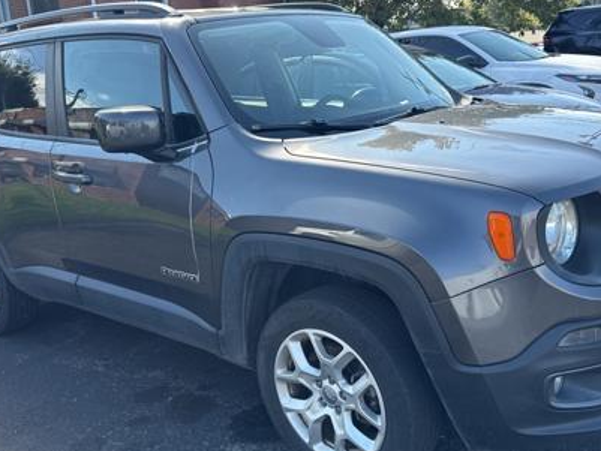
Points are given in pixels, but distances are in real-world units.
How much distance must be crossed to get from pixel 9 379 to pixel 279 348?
2102 mm

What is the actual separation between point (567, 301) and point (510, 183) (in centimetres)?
42

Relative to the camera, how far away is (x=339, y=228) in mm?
2629

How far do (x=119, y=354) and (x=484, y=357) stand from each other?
2.71 metres

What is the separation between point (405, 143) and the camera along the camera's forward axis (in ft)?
9.60

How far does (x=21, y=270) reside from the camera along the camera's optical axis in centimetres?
438

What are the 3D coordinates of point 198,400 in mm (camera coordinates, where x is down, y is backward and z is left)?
(900, -3854, 522)

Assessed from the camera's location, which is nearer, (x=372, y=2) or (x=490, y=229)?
(x=490, y=229)

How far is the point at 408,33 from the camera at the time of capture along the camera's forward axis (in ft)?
34.1

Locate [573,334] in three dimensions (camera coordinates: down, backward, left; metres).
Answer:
(0.35, -2.41, -0.88)

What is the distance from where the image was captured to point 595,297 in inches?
95.5

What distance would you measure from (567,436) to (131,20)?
8.79 feet

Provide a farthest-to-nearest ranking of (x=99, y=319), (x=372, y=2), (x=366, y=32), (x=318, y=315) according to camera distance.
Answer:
1. (x=372, y=2)
2. (x=99, y=319)
3. (x=366, y=32)
4. (x=318, y=315)

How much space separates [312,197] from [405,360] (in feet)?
2.21

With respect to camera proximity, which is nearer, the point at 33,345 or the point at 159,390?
the point at 159,390

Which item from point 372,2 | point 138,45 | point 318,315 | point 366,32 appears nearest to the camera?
point 318,315

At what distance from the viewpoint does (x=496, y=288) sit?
238cm

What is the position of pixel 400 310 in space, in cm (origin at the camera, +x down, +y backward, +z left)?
(29, -255, -34)

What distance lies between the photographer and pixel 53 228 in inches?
159

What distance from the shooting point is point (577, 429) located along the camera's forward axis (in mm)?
2491

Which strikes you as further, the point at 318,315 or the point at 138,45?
the point at 138,45

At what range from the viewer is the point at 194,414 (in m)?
3.72

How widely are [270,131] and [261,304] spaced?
0.72 m
